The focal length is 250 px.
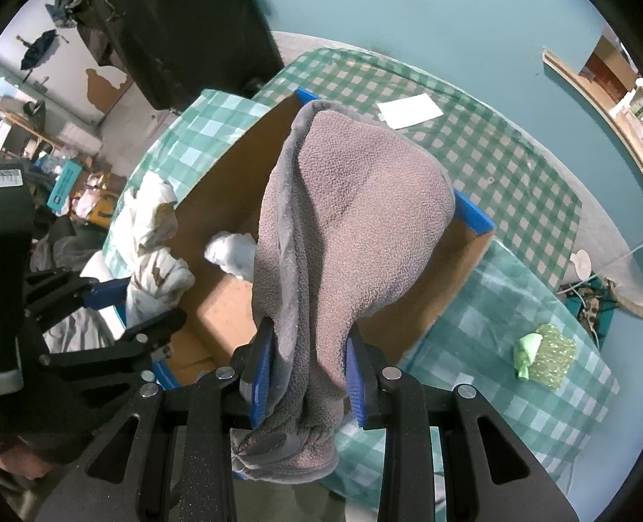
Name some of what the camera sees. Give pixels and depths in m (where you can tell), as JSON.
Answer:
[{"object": "grey fleece cloth", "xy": [352, 225], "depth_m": 0.128}, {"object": "green mesh pouch", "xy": [546, 357]}, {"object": "white paper slip", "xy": [410, 110], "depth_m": 0.664}]

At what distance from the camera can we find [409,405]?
62 millimetres

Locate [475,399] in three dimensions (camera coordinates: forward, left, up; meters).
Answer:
(0.061, -0.049, -0.043)

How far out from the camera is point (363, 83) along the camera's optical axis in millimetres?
714

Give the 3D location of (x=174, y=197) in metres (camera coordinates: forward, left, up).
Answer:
(0.142, 0.094, 0.041)

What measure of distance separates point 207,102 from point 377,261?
0.448 m

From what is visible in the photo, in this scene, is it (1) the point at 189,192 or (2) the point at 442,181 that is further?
(1) the point at 189,192

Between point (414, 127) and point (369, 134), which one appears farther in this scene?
point (414, 127)

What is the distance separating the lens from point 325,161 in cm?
13.0

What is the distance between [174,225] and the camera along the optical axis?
15.2 centimetres

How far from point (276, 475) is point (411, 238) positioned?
5.61 inches

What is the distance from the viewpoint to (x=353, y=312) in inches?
4.54

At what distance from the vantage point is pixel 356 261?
4.85 inches

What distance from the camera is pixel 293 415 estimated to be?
0.105 meters

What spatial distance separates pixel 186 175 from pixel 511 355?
53.2 cm

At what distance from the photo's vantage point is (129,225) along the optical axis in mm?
141

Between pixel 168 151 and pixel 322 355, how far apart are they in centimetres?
43.6

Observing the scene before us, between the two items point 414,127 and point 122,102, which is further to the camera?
point 122,102
